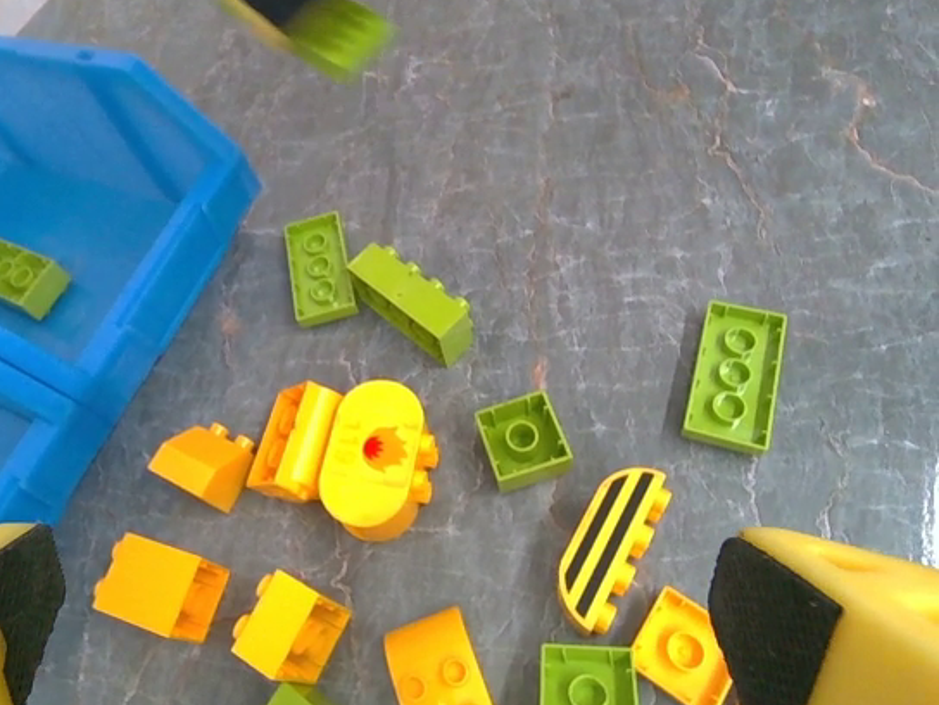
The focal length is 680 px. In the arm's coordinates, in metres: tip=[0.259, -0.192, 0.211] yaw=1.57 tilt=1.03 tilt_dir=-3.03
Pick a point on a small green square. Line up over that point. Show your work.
Small green square: at (527, 444)
Spot straight below the gripper: (492, 672)
Offset right in the image ≈ 0.024 m
Offset up in the image ≈ 0.085 m
Image right, in the arm's axes = (cos(yaw), sin(yaw)) = (cos(1.57), sin(1.57)) = (0.001, 1.000)
Image up, in the arm's axes = (-sin(yaw), cos(yaw)) = (-1.000, 0.001)
Move = offset right * image right + offset up * image up = 0.024 * (0.001, 1.000) + 0.085 * (-1.000, 0.001) = (-0.085, 0.024) m
New position = tip + move = (0.259, -0.192) + (-0.085, 0.024) = (0.174, -0.168) m
Length of the move = sqrt((-0.085)^2 + 0.024^2) = 0.088 m
Lined up before moving (within 0.02 m)? 0.088 >= 0.02, so no
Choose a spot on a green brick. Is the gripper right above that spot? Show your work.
Green brick: at (734, 393)
Spot straight below the gripper: (492, 672)
Offset right in the image ≈ 0.111 m
Offset up in the image ≈ 0.099 m
Image right, in the arm's axes = (cos(yaw), sin(yaw)) = (cos(1.57), sin(1.57)) = (0.001, 1.000)
Image up, in the arm's axes = (-sin(yaw), cos(yaw)) = (-1.000, 0.001)
Move = offset right * image right + offset up * image up = 0.111 * (0.001, 1.000) + 0.099 * (-1.000, 0.001) = (-0.099, 0.111) m
New position = tip + move = (0.259, -0.192) + (-0.099, 0.111) = (0.160, -0.081) m
Length of the move = sqrt((-0.099)^2 + 0.111^2) = 0.149 m
Lined up (within 0.02 m)? 0.149 >= 0.02, so no
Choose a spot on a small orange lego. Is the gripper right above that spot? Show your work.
Small orange lego: at (207, 465)
Spot straight below the gripper: (492, 672)
Offset right in the image ≈ -0.114 m
Offset up in the image ≈ 0.080 m
Image right, in the arm's axes = (cos(yaw), sin(yaw)) = (cos(1.57), sin(1.57)) = (0.001, 1.000)
Image up, in the arm's axes = (-sin(yaw), cos(yaw)) = (-1.000, 0.001)
Move = offset right * image right + offset up * image up = -0.114 * (0.001, 1.000) + 0.080 * (-1.000, 0.001) = (-0.080, -0.114) m
New position = tip + move = (0.259, -0.192) + (-0.080, -0.114) = (0.179, -0.306) m
Length of the move = sqrt((-0.080)^2 + (-0.114)^2) = 0.139 m
Lined up (within 0.02 m)? 0.139 >= 0.02, so no
